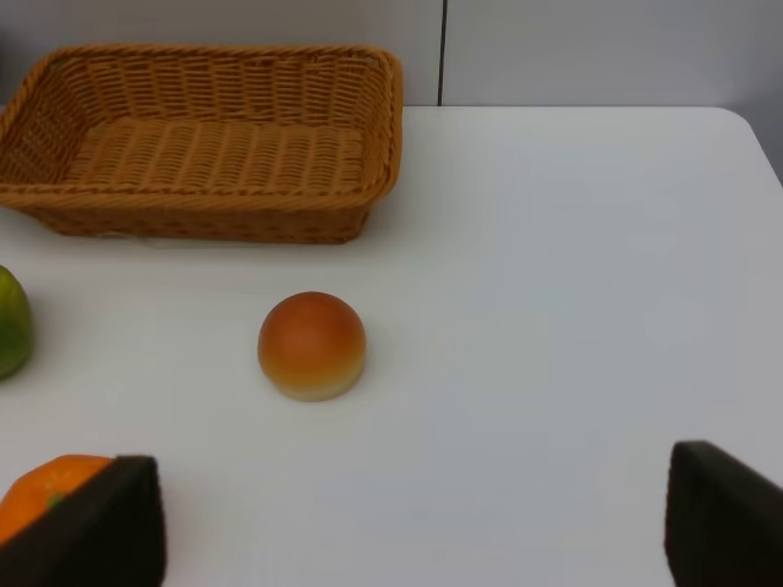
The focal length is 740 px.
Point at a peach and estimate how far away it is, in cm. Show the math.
Location: (311, 345)
Edge pixels: (311, 291), (311, 400)
Apparent size = 400 - 291 = 109 px
True size ≈ 6.3 cm
Depth = focal length · true size / apparent size = 740 · 6.3 / 109 = 42.8 cm
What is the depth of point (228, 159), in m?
0.589
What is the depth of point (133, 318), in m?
0.490
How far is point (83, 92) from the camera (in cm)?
59.7
